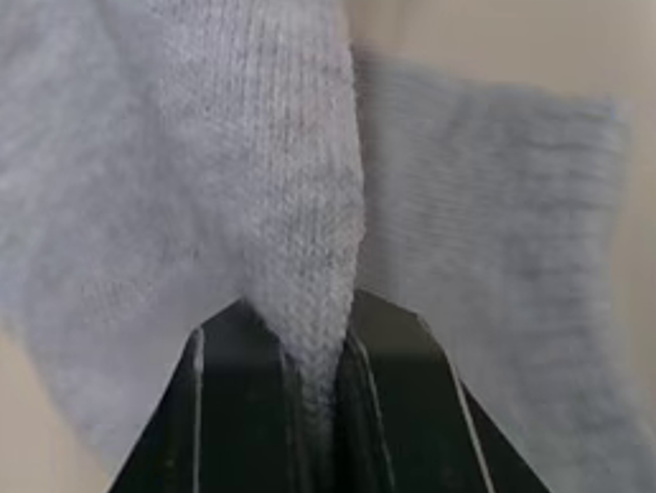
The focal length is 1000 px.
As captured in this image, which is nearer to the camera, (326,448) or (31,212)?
(326,448)

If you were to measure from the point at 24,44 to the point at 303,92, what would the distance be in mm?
113

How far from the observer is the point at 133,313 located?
0.152 meters

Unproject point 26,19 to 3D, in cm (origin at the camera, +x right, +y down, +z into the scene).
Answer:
(-5.8, -4.4, 18.7)

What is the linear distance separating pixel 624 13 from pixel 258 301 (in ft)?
0.292

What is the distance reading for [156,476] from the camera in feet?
0.218

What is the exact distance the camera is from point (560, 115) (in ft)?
0.458

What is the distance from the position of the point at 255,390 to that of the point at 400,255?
6.0 cm

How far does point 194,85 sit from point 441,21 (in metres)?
0.076

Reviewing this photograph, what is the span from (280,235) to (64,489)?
0.100 m

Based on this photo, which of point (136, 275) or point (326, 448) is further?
point (136, 275)

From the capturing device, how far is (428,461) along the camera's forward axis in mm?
68

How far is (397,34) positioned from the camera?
0.157 metres

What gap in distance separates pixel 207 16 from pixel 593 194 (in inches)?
2.49

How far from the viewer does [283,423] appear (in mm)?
69

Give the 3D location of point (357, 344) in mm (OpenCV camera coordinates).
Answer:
(2, 7, 77)

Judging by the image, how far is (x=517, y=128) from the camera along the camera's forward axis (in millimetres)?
139

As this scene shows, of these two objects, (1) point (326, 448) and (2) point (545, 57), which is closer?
(1) point (326, 448)

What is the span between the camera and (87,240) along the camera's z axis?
0.528ft

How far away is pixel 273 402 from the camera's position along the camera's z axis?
2.79 inches

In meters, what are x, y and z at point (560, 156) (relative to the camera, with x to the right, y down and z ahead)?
(0.031, -0.012, 0.136)
